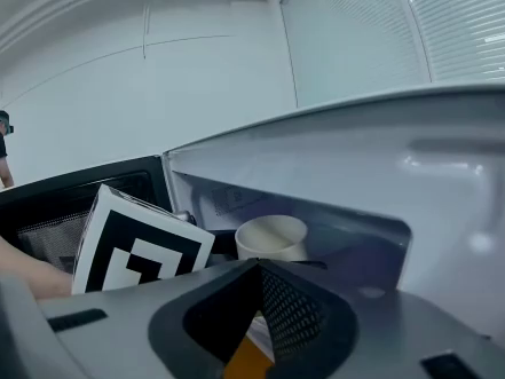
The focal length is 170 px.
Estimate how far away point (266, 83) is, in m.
1.68
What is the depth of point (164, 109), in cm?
149.1
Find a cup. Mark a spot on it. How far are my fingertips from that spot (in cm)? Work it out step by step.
Where the fingertips would meet: pixel (247, 260), depth ~ 10.7 cm
Cup: pixel (268, 237), depth ~ 20.9 cm
Forward = object depth - fingertip depth = 20.9 - 10.7 = 10.2 cm
Right of the fingertips ~ 1.9 cm
Down from the fingertips ~ 2.0 cm
Straight-line distance = sqrt(forward**2 + right**2 + down**2) = sqrt(10.2**2 + 1.9**2 + 2.0**2) = 10.6 cm
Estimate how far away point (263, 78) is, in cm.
167.3
